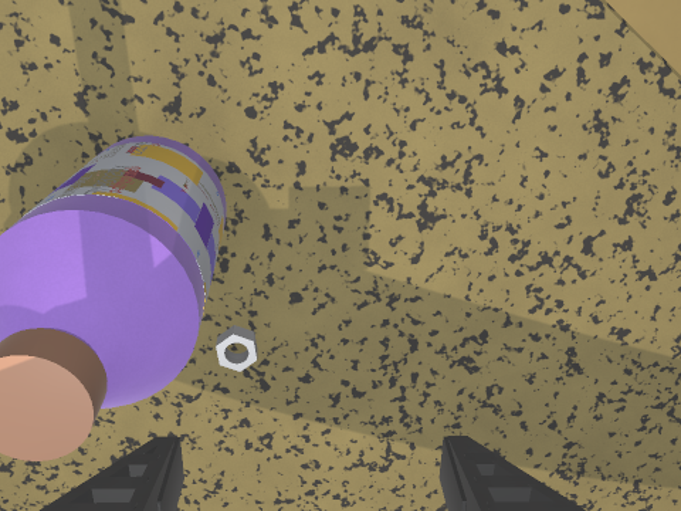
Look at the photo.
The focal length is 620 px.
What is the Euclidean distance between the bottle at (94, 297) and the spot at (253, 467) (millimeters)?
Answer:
~220 mm
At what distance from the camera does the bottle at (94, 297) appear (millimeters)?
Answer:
I'd say 164 mm.
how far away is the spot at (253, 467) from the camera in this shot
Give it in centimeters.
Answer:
Close to 35.4 cm.
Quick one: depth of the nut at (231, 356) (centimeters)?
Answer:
Roughly 32.1 cm.
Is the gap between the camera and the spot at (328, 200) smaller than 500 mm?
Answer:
yes
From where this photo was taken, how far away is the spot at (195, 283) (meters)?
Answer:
It's roughly 0.193 m from the lens.
